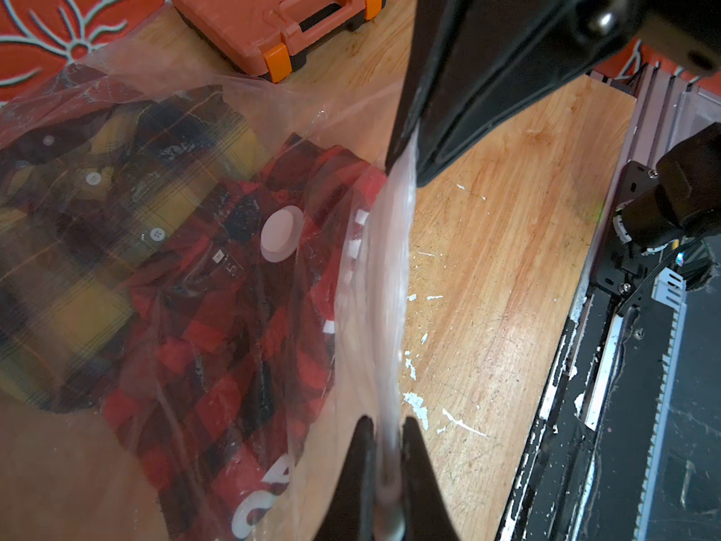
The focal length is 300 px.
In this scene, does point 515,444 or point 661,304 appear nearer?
point 515,444

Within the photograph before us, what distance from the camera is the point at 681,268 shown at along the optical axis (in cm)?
35.3

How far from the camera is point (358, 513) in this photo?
0.065m

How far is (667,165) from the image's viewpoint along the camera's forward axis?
10.92 inches

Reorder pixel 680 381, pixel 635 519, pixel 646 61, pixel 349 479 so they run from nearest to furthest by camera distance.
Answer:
1. pixel 349 479
2. pixel 635 519
3. pixel 680 381
4. pixel 646 61

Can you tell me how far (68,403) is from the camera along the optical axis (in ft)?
1.070

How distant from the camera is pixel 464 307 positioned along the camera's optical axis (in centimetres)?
34.8

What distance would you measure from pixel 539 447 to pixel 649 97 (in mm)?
540

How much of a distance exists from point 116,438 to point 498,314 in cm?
40.7

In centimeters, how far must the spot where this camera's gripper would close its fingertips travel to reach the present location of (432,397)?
24.7

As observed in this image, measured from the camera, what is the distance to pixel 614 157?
1.345 ft

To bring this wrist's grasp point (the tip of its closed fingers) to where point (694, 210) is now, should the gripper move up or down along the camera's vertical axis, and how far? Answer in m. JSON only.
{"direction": "up", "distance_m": 0.101}

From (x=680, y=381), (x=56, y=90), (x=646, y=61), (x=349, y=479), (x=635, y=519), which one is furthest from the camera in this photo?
(x=646, y=61)

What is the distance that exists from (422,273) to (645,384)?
0.902 feet

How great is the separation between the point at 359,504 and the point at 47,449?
0.395m

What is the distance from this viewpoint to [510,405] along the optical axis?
315 millimetres

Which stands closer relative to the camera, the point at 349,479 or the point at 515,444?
the point at 349,479

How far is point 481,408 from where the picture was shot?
12.41 inches

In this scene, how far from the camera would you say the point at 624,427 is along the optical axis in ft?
1.001

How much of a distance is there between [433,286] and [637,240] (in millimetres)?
253

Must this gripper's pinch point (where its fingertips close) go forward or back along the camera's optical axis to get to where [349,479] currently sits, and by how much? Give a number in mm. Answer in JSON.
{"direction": "back", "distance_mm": 23}

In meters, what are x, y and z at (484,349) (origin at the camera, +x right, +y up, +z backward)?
(0.141, -0.083, -0.333)

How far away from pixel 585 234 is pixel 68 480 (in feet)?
1.992

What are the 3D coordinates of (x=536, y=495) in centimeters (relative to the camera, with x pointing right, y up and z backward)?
(17.5, -20.8, -29.1)

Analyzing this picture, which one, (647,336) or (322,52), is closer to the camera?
(647,336)

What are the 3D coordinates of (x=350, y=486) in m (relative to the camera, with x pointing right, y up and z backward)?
(-0.002, -0.046, -0.071)

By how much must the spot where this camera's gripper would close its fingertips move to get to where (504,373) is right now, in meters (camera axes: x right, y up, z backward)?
(0.152, -0.058, -0.229)
